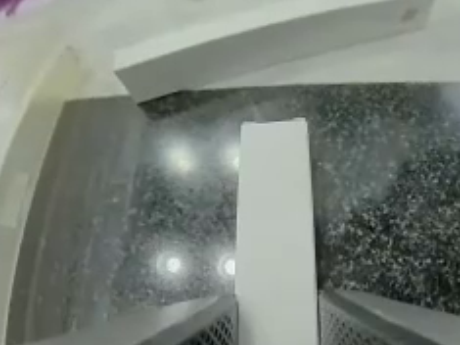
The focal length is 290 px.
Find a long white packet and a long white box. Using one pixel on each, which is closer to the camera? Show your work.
Long white packet: at (276, 296), depth ≈ 11.3 cm
Long white box: at (273, 44), depth ≈ 15.5 cm
Comparison: 11.3 < 15.5
Answer: long white packet
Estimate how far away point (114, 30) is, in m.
0.19
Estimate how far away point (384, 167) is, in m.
0.13
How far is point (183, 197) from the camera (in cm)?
13.2
